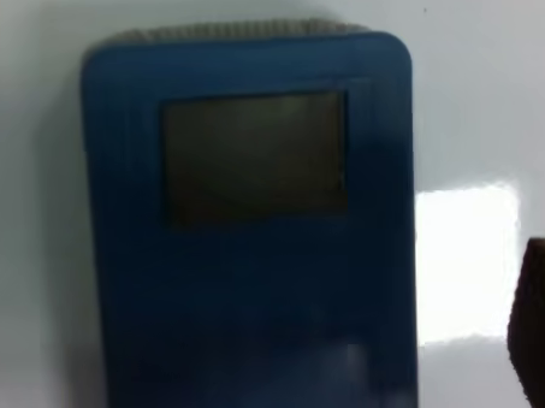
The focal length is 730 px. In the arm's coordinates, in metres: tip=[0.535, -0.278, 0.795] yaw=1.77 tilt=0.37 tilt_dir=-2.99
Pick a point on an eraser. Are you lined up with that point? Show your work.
Eraser: at (248, 229)
Going straight down, the gripper lands at: (210, 312)
Offset right in the picture: about 0.007 m
Offset up in the picture: about 0.014 m
Picture right, in the arm's axes = (cos(yaw), sin(yaw)) = (cos(1.77), sin(1.77)) = (-0.198, 0.980)
Picture up, in the arm's axes = (-sin(yaw), cos(yaw)) = (-0.980, -0.198)
Move = offset right * picture right + offset up * picture up = 0.007 * (-0.198, 0.980) + 0.014 * (-0.980, -0.198) = (-0.015, 0.004) m
New position = tip + move = (0.535, -0.278) + (-0.015, 0.004) = (0.520, -0.274) m
Distance to move = sqrt((-0.015)^2 + 0.004^2) = 0.016 m
Lined up (within 0.02 m)? 0.016 < 0.02, so yes
